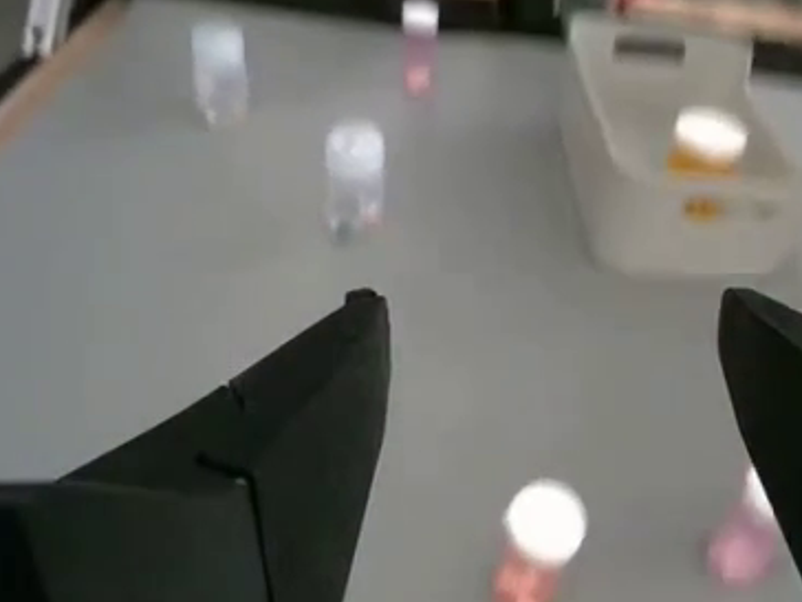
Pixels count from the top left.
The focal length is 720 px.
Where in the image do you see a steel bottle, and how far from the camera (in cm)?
This image doesn't seem to have a steel bottle in it.
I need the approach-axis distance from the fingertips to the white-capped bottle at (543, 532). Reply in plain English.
Estimated 8.3 centimeters.
